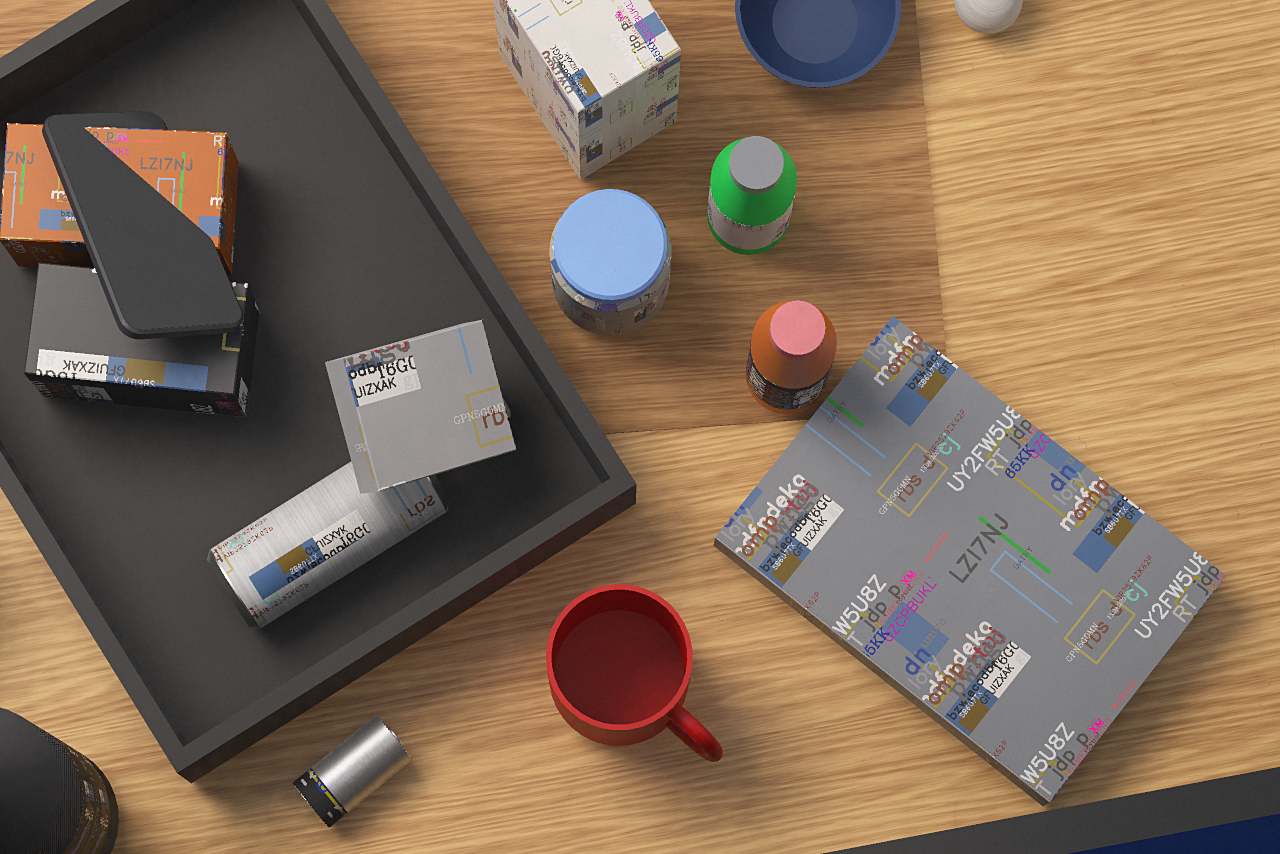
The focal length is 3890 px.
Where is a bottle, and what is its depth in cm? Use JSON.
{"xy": [790, 356], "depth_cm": 212.1}
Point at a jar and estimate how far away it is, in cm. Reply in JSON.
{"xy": [610, 262], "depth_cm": 216.4}
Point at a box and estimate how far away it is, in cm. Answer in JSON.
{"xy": [420, 406], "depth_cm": 215.8}
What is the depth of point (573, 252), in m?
2.165
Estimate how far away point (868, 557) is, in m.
2.201
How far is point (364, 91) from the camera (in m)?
2.203
